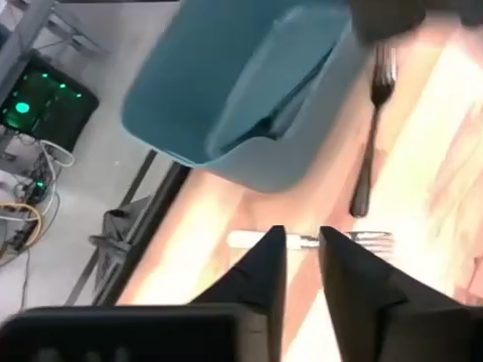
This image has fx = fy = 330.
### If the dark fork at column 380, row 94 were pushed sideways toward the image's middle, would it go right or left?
Left

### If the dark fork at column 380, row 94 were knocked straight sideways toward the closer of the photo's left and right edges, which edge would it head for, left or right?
Right

